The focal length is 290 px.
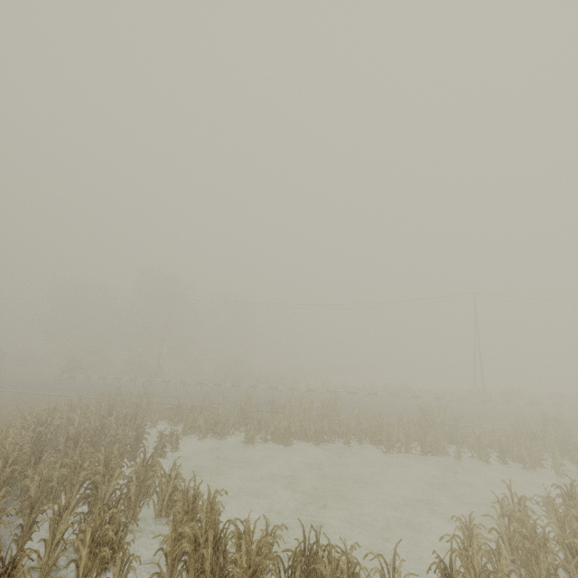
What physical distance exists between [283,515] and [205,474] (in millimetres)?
4607

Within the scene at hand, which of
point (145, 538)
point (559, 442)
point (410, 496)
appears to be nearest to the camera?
point (145, 538)

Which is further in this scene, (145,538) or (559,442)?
(559,442)

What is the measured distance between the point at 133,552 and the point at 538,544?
9.87 metres

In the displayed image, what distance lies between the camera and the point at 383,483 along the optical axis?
1270 cm

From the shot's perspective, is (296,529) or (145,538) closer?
(145,538)

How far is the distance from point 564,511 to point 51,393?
3392 cm

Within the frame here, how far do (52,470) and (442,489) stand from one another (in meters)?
14.5

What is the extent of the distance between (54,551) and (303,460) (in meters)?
11.0

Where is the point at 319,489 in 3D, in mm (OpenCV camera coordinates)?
(1254, 8290, 11977)

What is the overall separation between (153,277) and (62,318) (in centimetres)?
1788

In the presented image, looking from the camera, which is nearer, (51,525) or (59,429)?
(51,525)

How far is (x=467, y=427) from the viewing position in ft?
64.8

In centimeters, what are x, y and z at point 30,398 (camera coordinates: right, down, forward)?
(-1989, 844, 2222)

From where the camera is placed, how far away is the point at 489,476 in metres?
13.8

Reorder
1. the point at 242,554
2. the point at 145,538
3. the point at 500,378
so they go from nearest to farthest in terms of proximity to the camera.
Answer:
the point at 242,554
the point at 145,538
the point at 500,378

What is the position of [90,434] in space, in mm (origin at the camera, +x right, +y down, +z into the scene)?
(-8756, 6443, 12766)

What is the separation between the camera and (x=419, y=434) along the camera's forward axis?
16266 mm

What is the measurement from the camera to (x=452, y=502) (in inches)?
444

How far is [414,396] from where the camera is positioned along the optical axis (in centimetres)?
2770
